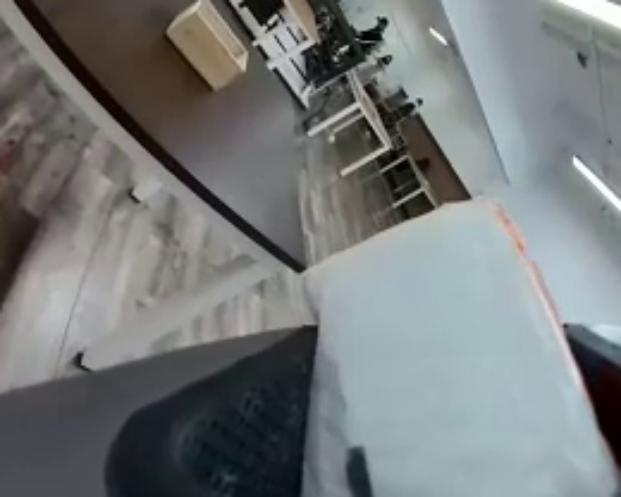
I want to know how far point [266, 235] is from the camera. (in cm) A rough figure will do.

Looks like 69 centimetres.

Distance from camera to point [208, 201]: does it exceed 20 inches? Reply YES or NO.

YES

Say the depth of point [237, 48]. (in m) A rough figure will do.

0.78 metres from the camera.

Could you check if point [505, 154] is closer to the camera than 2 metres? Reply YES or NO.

NO

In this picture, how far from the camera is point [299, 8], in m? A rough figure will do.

About 2.68 metres from the camera.

